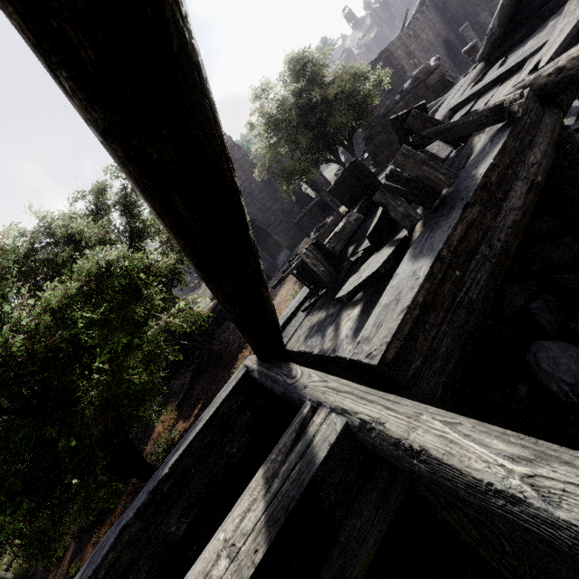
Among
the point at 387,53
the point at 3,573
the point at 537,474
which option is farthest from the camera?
the point at 387,53

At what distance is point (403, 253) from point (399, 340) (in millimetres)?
1420

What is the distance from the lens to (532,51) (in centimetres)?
500

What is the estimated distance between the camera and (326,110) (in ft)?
43.2

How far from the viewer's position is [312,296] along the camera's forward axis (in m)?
4.74

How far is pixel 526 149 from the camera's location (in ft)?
11.3

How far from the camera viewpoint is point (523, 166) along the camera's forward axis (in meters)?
3.37

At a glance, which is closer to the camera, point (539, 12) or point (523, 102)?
point (523, 102)

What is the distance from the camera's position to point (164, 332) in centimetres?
516

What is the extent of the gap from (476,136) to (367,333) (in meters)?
3.67

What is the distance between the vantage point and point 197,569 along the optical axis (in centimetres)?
210

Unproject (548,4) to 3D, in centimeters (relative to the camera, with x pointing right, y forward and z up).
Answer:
(553, 618, 609)

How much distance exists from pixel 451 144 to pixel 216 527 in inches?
260

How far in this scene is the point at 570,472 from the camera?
1020mm

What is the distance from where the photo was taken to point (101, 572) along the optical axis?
336 centimetres

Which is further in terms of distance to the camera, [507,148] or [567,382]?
[567,382]

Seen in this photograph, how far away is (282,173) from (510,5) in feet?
31.7

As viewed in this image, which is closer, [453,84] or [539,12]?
[539,12]

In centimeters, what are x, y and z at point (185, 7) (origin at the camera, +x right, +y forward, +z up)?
(-31, 87, 85)

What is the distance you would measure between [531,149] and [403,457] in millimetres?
3976

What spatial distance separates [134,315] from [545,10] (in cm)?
1041

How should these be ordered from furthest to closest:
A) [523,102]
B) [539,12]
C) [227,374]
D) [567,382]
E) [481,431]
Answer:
[227,374]
[539,12]
[567,382]
[523,102]
[481,431]

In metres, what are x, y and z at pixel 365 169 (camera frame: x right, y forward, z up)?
(1.36, 5.21, 2.16)
